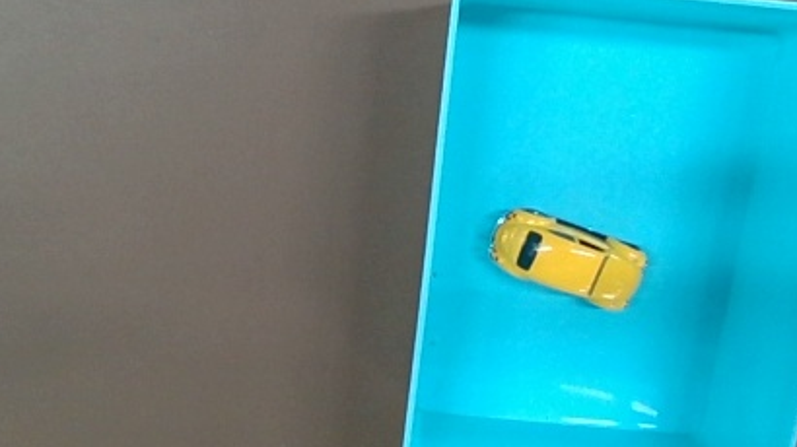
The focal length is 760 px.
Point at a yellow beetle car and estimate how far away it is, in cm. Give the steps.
Location: (549, 251)
Endpoints: (495, 233), (638, 283)
Apparent span = √((638 − 495)² + (283 − 233)²) = 151 px
Physical span ≈ 10.2 cm
Distance = focal length × physical span ÷ apparent span = 760 × 10.2 ÷ 151 = 51.3 cm
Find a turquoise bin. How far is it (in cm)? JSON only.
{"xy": [694, 127], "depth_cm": 51.0}
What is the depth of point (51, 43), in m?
0.505
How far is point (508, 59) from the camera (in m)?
0.502
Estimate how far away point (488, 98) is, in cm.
50.9
